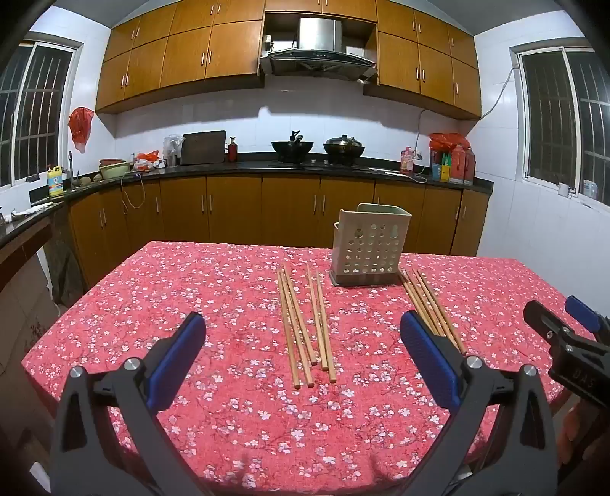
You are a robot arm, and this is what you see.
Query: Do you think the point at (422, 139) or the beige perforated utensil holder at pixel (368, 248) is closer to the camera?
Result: The beige perforated utensil holder at pixel (368, 248)
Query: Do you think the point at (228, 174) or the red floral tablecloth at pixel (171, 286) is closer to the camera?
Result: The red floral tablecloth at pixel (171, 286)
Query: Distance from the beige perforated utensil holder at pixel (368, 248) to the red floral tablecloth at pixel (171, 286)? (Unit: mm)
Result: Approximately 369 millimeters
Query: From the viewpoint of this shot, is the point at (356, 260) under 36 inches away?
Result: Yes
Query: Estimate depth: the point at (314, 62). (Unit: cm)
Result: Approximately 134.2 centimeters
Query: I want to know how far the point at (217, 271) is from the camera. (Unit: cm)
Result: Approximately 45.3 centimeters
